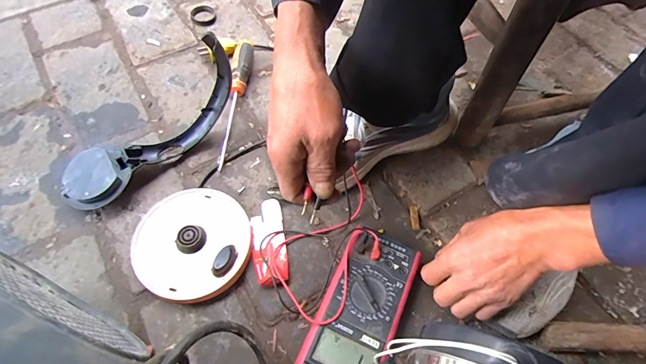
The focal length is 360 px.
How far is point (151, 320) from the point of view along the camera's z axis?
0.427 meters

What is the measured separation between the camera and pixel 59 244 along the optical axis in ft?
1.535

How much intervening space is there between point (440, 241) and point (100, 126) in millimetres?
542

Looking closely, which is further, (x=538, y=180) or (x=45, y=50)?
(x=45, y=50)

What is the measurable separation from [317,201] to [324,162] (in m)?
0.048

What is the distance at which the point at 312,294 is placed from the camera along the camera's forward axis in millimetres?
444

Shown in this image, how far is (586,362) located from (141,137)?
0.670m

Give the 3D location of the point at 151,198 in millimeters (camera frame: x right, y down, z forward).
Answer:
(-240, 23, 502)

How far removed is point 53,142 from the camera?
550 mm

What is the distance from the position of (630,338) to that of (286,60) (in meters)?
0.498

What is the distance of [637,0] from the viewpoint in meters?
0.425

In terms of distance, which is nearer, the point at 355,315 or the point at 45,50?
the point at 355,315

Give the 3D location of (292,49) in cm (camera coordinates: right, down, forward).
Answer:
(-2.4, -10.5, 28.5)

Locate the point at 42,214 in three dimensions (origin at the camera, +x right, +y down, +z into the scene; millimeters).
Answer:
(-383, 44, 490)

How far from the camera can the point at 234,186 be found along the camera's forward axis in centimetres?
51.3

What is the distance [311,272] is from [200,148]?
252 mm

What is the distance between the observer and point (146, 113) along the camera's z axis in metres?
0.575

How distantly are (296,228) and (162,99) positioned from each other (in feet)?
1.049

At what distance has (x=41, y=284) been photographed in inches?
14.72

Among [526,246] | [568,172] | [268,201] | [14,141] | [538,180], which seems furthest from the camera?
[14,141]

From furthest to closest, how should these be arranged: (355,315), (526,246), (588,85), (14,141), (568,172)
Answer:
(588,85)
(14,141)
(355,315)
(526,246)
(568,172)

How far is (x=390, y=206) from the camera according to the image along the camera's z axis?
1.670ft

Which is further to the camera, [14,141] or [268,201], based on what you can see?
[14,141]
